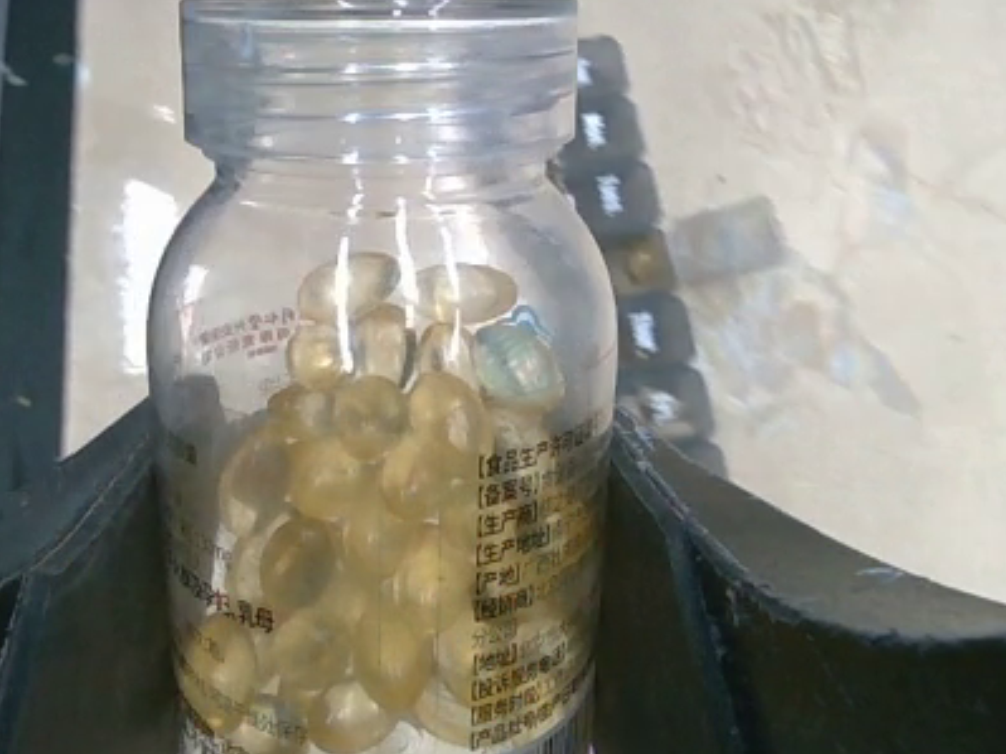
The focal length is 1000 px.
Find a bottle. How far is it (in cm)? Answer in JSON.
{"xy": [384, 321], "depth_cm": 8.6}
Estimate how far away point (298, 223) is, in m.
0.09
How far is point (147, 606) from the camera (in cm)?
10.1
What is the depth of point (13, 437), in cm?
38.4
